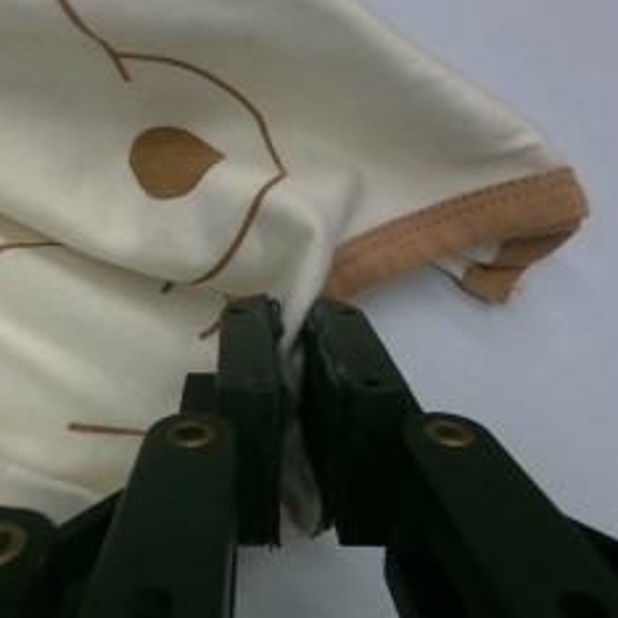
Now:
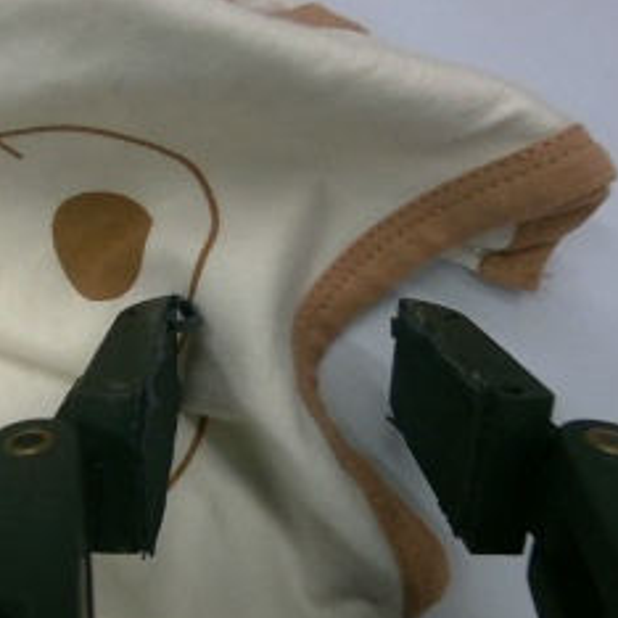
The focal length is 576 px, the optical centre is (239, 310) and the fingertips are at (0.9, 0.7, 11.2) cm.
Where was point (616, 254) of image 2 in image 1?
[567, 285]
